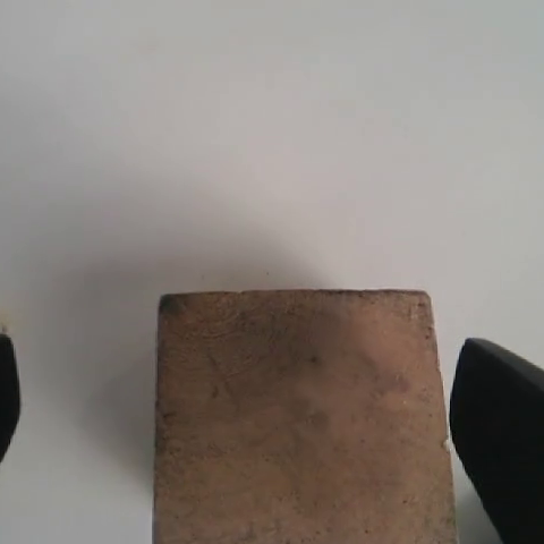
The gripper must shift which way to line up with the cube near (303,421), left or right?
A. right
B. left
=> A.
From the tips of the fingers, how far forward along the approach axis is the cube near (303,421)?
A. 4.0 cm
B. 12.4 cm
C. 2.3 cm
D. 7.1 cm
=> C.
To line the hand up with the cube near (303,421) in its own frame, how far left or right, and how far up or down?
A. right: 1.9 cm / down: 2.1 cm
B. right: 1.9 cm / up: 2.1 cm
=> A.
